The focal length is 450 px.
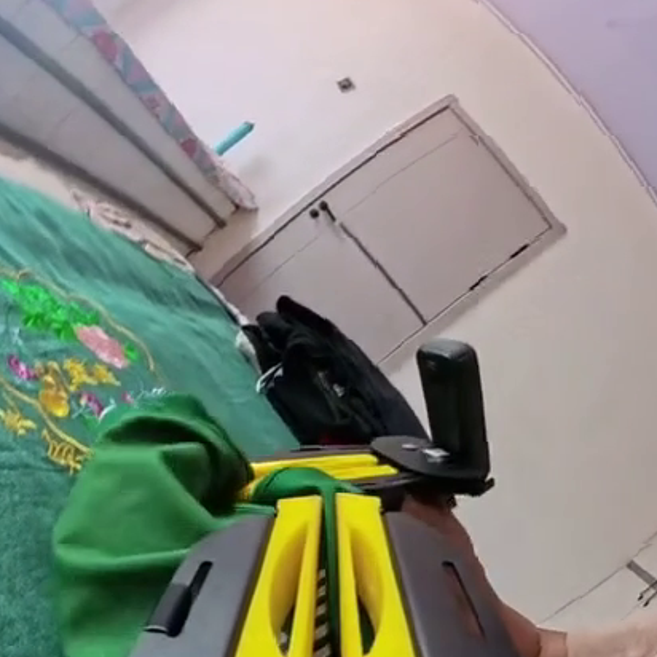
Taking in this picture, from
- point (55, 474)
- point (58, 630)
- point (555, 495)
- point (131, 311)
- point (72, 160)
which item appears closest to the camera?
point (58, 630)

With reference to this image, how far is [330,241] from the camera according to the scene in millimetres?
4219

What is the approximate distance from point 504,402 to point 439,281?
49.85 inches

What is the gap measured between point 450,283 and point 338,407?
3.16 meters

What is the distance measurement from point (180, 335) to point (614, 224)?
4650 mm

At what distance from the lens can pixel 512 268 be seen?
4.15 m

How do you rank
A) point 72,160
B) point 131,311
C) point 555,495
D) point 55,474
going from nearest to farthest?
point 55,474 → point 131,311 → point 72,160 → point 555,495

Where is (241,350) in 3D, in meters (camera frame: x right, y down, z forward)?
(-0.282, 0.063, 1.483)

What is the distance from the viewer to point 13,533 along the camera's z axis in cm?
27.1

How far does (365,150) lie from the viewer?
4.25 m

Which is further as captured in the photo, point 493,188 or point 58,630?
point 493,188

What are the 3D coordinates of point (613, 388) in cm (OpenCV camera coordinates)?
(283.4, 38.7, 401.6)

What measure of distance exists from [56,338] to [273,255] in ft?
12.20

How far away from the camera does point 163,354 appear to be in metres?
0.85

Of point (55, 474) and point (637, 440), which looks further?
point (637, 440)

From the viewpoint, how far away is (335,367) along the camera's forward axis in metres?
1.34

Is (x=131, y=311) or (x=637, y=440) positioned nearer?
(x=131, y=311)

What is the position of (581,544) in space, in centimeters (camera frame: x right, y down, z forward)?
(269.7, 203.4, 385.5)

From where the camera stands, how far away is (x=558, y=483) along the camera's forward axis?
3924mm

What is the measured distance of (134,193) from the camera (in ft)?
9.88

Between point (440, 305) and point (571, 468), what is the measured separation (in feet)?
6.72

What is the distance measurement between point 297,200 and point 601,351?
10.512 feet

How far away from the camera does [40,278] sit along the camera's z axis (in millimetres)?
672
